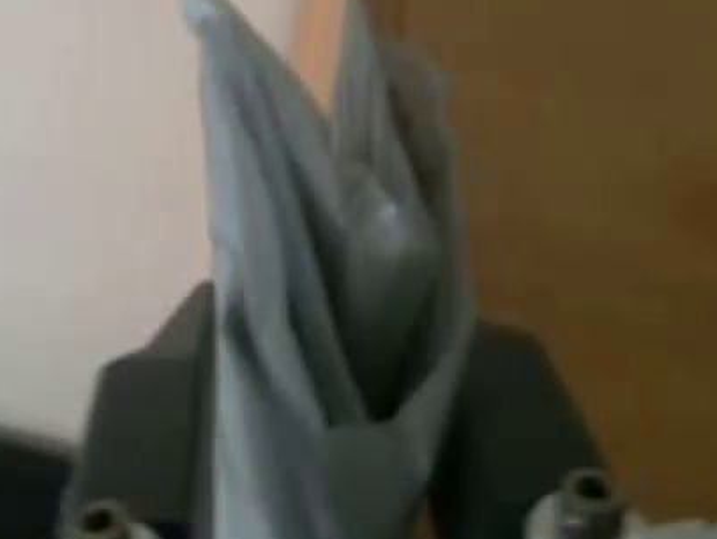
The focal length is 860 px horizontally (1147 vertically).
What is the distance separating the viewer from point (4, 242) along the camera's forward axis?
0.52 metres

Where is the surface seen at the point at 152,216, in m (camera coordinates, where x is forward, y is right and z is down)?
(0.505, -0.124, -0.024)

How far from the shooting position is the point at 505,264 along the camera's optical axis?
171 mm

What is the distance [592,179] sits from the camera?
0.19 metres

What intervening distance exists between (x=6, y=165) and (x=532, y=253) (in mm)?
392

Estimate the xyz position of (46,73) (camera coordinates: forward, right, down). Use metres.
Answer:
(0.443, -0.167, -0.079)

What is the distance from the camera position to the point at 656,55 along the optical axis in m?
0.22

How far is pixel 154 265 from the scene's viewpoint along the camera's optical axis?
0.53m

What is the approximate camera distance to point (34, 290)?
1.783 feet

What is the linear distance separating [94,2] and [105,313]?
189mm

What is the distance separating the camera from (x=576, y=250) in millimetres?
177

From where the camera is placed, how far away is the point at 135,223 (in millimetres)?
509

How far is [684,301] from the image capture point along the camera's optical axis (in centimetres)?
17.8

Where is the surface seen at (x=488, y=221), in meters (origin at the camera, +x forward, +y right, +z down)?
(0.175, 0.025, -0.007)
